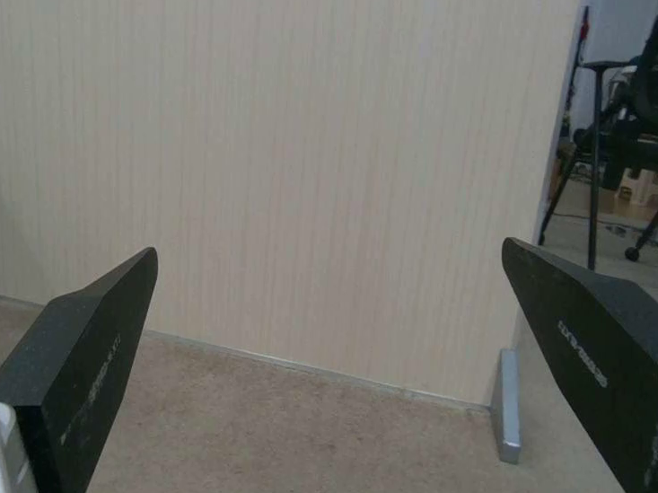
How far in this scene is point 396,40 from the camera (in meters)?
0.70

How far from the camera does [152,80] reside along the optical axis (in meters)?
0.79

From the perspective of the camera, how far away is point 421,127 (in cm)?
73.8

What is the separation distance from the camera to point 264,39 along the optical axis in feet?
2.41

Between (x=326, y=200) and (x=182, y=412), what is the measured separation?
1.311 ft

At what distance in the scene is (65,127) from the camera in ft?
2.78

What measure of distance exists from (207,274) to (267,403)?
235 millimetres

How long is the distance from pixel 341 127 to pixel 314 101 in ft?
0.19

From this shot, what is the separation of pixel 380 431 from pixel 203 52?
2.027 ft

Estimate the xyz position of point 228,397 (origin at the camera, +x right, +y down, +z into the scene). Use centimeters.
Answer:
(-20.0, 22.5, 85.6)

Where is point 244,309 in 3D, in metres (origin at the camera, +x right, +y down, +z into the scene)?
(-0.180, 0.100, 0.921)

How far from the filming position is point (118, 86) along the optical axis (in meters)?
0.81

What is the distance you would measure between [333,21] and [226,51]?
0.627 feet

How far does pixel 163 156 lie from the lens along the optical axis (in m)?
0.83

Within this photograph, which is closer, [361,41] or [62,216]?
[361,41]

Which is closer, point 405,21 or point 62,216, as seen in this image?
point 405,21

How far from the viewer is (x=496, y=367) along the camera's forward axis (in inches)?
35.22

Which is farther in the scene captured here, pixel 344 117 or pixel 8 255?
pixel 8 255

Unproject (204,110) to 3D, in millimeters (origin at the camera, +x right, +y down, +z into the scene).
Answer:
(-231, -187, 795)

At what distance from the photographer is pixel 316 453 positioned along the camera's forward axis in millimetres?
771

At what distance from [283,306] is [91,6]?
1.827ft
